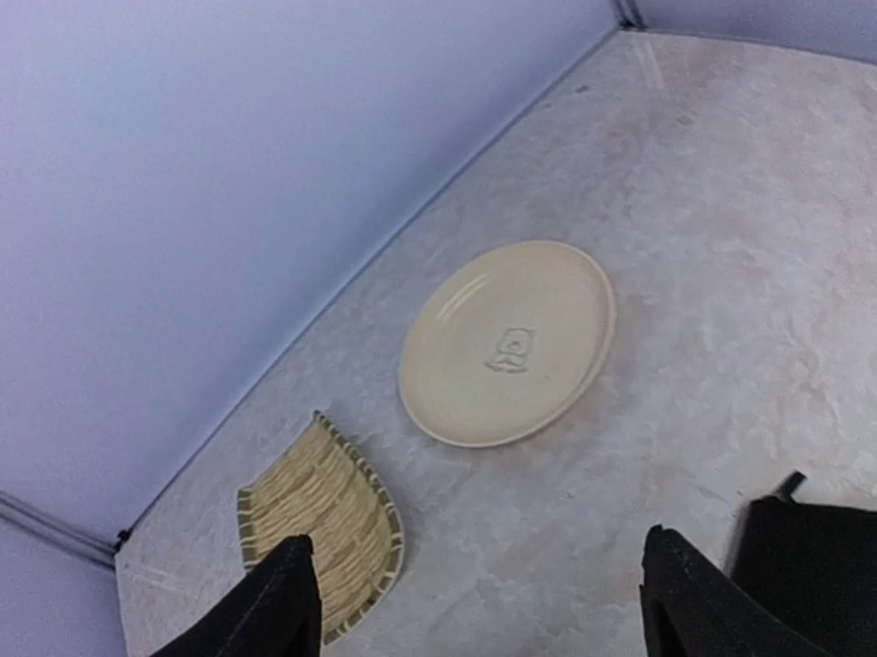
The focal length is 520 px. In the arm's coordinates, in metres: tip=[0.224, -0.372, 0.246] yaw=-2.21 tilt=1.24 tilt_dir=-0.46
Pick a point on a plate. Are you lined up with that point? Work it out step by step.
Plate: at (509, 341)
Where the gripper would land if lowered straight down: (671, 631)
Offset right in the picture ~ -0.091 m
Offset up in the picture ~ 0.254 m
Picture right, in the arm's axes = (cos(yaw), sin(yaw)) = (cos(-2.21), sin(-2.21)) = (-0.597, -0.803)
Picture up, in the arm's axes = (-sin(yaw), cos(yaw)) = (0.803, -0.597)
Move = offset right * picture right + offset up * picture up = -0.091 * (-0.597, -0.803) + 0.254 * (0.803, -0.597) = (0.258, -0.079) m
Target = tip + move = (0.224, -0.372) + (0.258, -0.079) = (0.482, -0.451) m
Distance to move = sqrt(0.258**2 + (-0.079)**2) = 0.270 m
Lined up (within 0.02 m)? 0.270 >= 0.02, so no
